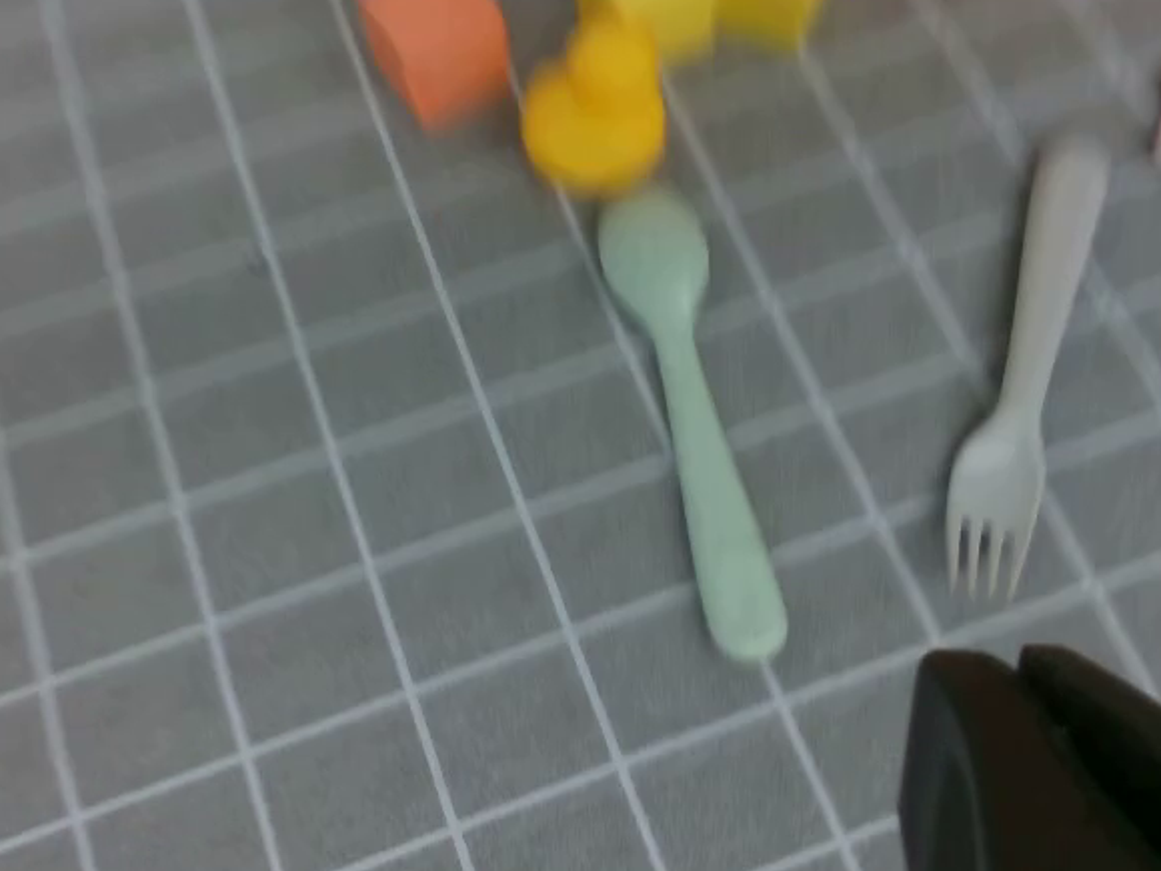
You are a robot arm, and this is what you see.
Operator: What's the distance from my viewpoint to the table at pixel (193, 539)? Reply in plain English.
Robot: The camera sees the table at pixel (193, 539) at a depth of 15.1 inches.
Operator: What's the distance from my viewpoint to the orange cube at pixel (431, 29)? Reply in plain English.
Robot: The camera sees the orange cube at pixel (431, 29) at a depth of 15.9 inches.
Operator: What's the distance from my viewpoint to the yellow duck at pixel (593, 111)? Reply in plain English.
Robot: The camera sees the yellow duck at pixel (593, 111) at a depth of 15.9 inches.
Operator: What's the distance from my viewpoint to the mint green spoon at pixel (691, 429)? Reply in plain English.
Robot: The camera sees the mint green spoon at pixel (691, 429) at a depth of 15.1 inches.
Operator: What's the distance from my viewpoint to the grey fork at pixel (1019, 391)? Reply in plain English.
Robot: The camera sees the grey fork at pixel (1019, 391) at a depth of 15.1 inches.
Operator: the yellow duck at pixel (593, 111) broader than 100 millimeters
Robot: no
